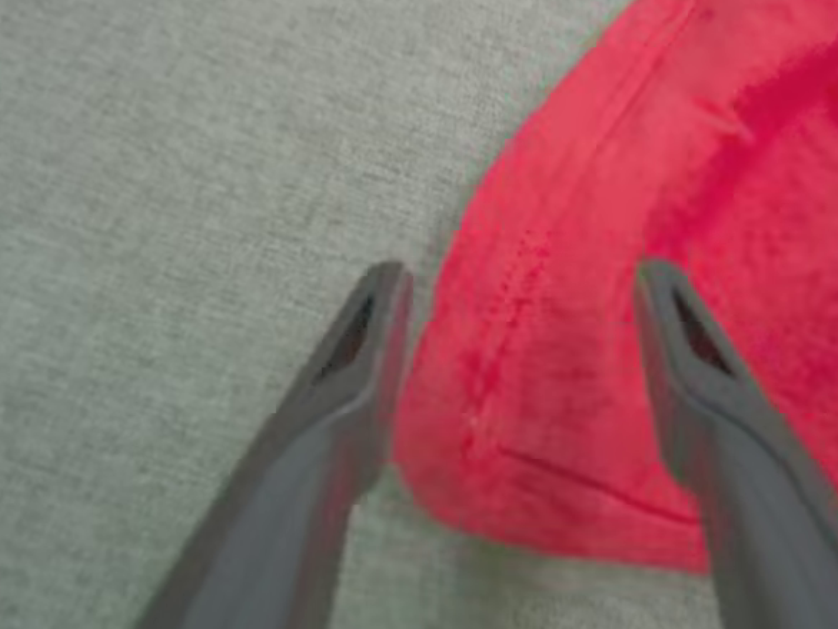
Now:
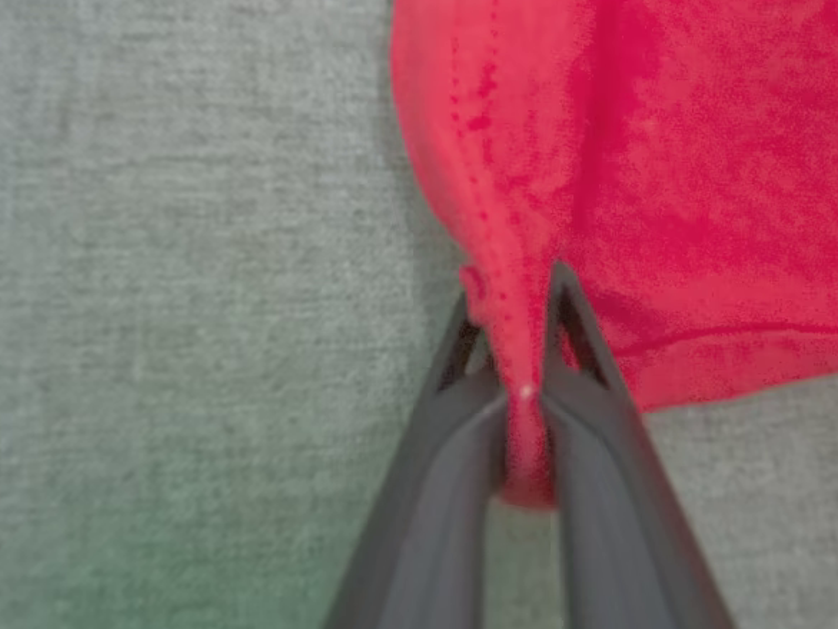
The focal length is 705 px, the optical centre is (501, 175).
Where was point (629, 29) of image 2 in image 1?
[704, 282]
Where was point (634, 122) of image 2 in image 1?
hidden
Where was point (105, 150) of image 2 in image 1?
[330, 246]
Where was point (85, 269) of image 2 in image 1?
[291, 322]
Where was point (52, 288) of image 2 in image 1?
[265, 327]
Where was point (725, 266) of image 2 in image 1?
hidden
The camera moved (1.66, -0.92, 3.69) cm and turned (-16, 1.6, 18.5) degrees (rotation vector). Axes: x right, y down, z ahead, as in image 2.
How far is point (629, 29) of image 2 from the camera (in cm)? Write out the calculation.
Same point in image 1: (704, 282)
Lens distortion: small
Without the rotation = (704, 282) rotated by (16, -1.6, -18.5) degrees = (677, 20)
Shift in x = 677 - 629 = 48 px
Pixels from centre = 677 - 501 = 176 px
Depth = (focal length * move right - pixels from centre * move ahead) / shift = (705 * 1.66 - 176 * 3.69) / 48 = (1170.3 - 649.44) / 48 = 520.86 / 48 = 10.9 cm
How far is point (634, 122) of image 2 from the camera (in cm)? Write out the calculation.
Same point in image 1: hidden, so can't triangulate
Estimated depth ≈ 10.4 cm
